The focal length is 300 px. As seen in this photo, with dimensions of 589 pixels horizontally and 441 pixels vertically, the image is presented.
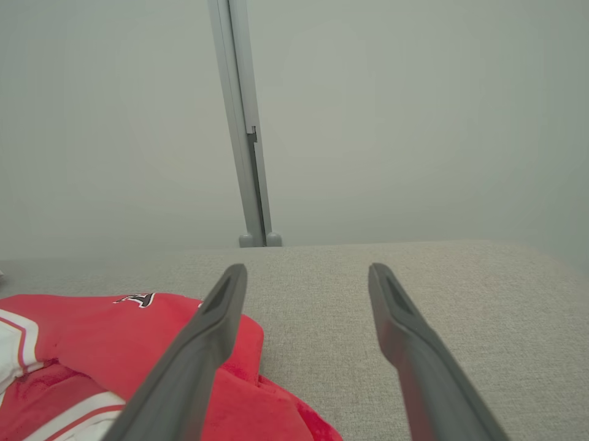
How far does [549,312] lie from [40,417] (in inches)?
17.76

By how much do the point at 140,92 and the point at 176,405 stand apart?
0.756 meters

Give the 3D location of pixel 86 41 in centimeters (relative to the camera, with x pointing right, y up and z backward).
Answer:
(-42.7, 36.7, -64.4)

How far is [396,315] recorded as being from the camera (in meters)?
0.080

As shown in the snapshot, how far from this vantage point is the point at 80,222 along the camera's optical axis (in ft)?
2.616

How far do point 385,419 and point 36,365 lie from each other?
0.891ft

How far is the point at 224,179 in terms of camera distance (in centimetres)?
73.8

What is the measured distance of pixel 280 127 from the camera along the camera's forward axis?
2.241ft

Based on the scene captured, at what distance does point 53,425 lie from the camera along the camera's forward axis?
19.5 centimetres

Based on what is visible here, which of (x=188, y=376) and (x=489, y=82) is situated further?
(x=489, y=82)

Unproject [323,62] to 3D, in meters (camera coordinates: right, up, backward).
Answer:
(0.058, 0.317, -0.628)

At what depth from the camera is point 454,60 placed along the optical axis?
603 millimetres

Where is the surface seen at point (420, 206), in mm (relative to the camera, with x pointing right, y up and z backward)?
(304, 33, -722)

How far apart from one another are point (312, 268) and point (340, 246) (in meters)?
0.080

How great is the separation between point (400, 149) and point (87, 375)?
0.663 metres

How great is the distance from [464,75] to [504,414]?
2.056 ft

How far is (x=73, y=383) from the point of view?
0.661 feet

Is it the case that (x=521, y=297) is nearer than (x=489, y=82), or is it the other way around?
(x=521, y=297)

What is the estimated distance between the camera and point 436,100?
632mm

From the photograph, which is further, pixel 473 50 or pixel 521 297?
pixel 473 50

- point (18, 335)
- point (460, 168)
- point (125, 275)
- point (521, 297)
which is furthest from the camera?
point (460, 168)

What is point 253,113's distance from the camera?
0.678 m

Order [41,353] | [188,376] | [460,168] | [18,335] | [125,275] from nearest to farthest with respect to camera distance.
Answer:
1. [188,376]
2. [41,353]
3. [18,335]
4. [125,275]
5. [460,168]
